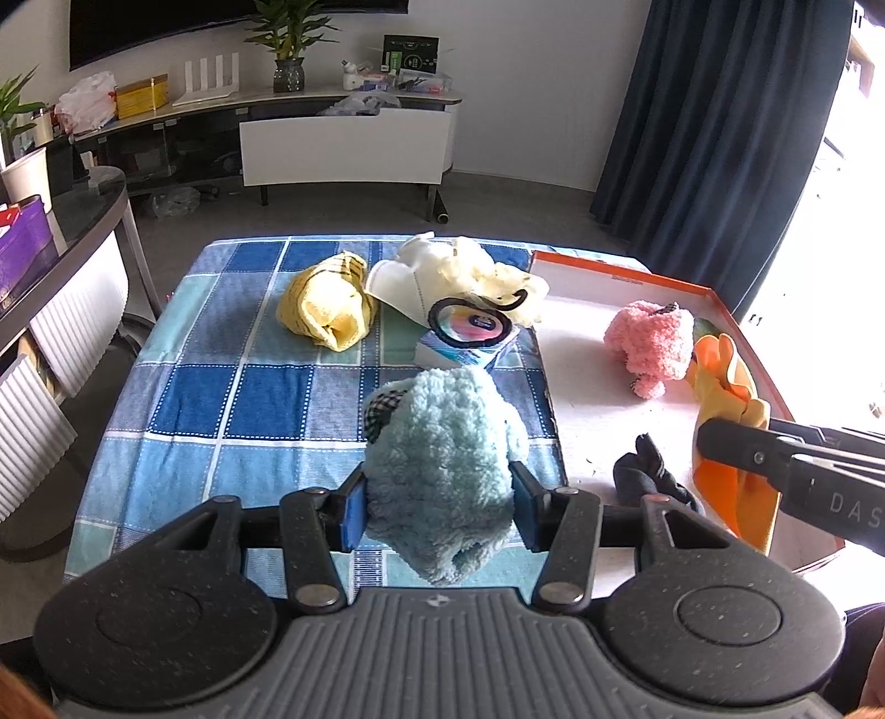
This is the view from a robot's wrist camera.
**Question:** teleop here, will the folded yellow cloth at (329,310) fit between the pads at 4.4 inches open?
**Answer:** Yes

**Question:** Distance of the small blue carton at (470,355) from the lens? Round it.
**Answer:** 12 inches

**Question:** Q: distance between the fluffy light-blue plush toy at (443,459) and the folded yellow cloth at (329,310)? Round it.
**Answer:** 8 inches

**Question:** Of the two, the folded yellow cloth at (329,310) and the dark sock at (650,476), which is closest to the camera?
**Answer:** The dark sock

**Question:** What is the Euclidean distance between the dark sock at (650,476) and the blue checked tablecloth at (222,387)? Round it.
**Answer:** 12 inches

**Question:** Give me the depth of the fluffy light-blue plush toy at (443,459). Round it.
**Answer:** 5 inches

